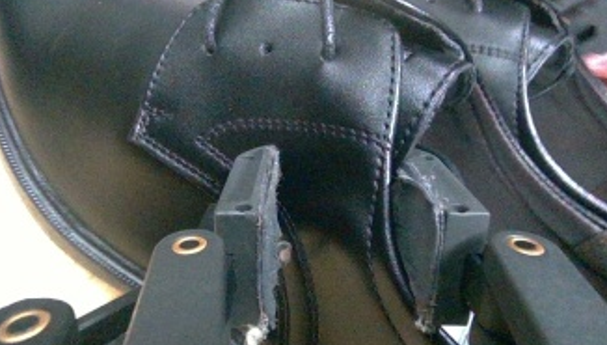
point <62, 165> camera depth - 15 cm
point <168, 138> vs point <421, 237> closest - Point <421, 237>
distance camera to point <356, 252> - 9 cm
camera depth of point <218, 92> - 12 cm
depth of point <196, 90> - 12 cm
